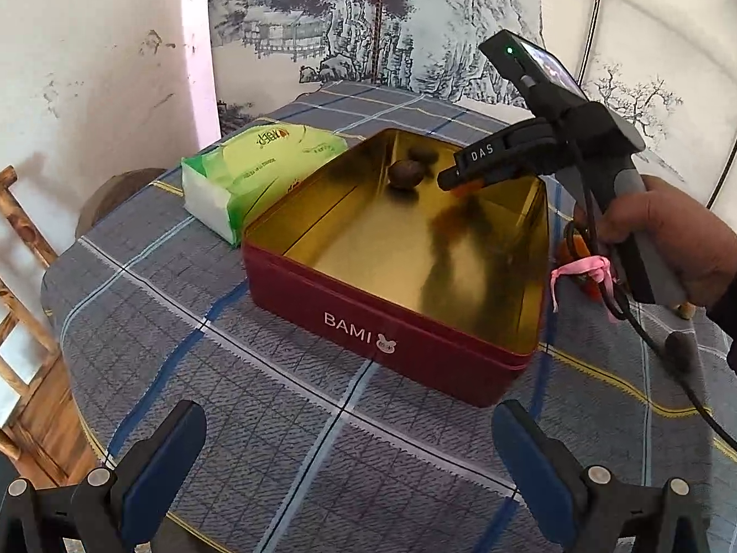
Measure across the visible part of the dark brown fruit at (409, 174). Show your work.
Real size ≈ 3.8 cm
Edges: (387, 174), (426, 174)
Size in the image = 426 - 387 = 39 px
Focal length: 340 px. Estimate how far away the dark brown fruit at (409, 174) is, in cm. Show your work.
Depth = focal length * real size / size in the image = 340 * 3.8 / 39 = 33.1 cm
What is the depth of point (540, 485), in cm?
6.8
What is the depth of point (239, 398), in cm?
17.5
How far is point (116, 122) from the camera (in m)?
0.651
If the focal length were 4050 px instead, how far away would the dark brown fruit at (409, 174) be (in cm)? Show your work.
Depth = focal length * real size / size in the image = 4050 * 3.8 / 39 = 394.6 cm
